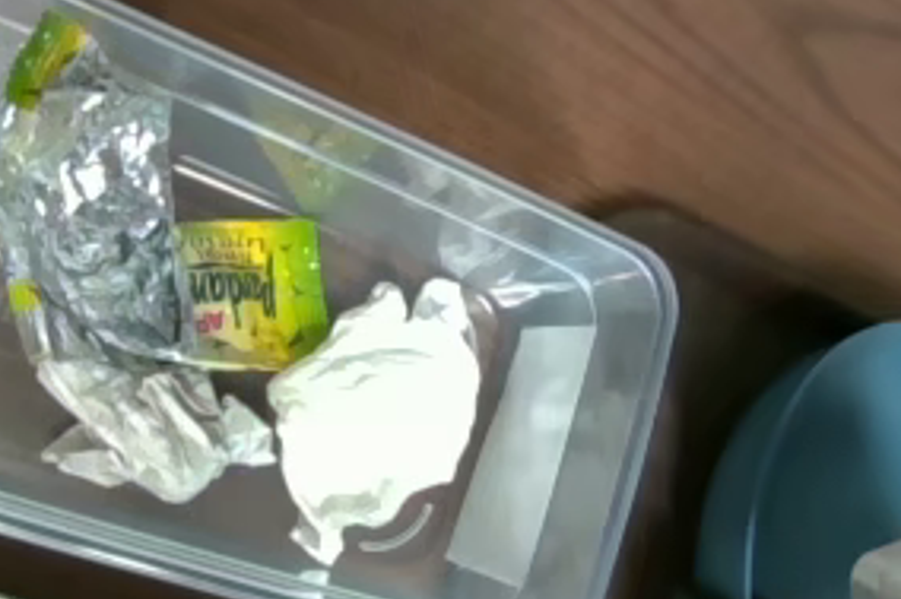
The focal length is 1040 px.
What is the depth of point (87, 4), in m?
0.262
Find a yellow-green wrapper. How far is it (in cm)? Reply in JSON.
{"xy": [245, 293], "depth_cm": 35.2}
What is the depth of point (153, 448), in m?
0.319
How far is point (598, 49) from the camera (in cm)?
43.8
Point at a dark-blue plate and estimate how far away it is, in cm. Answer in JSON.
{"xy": [889, 476], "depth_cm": 46.6}
